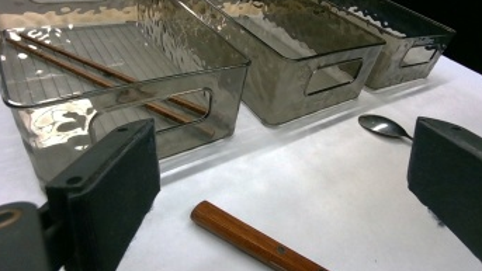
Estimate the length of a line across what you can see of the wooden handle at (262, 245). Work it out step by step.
Physical size ≈ 1.5 cm
Edge pixels: (256, 258), (268, 236)
Size in the image = √((268 - 256)² + (258 - 236)²) = 25 px
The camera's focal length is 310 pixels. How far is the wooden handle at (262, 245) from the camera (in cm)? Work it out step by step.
Depth = focal length × physical size / size in the image = 310 × 1.5 / 25 = 18.6 cm
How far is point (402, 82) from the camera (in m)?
0.429
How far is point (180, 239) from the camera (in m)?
0.193
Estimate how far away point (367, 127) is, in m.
0.333
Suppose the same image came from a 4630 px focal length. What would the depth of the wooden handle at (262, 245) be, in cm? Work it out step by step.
Depth = focal length × physical size / size in the image = 4630 × 1.5 / 25 = 277.8 cm
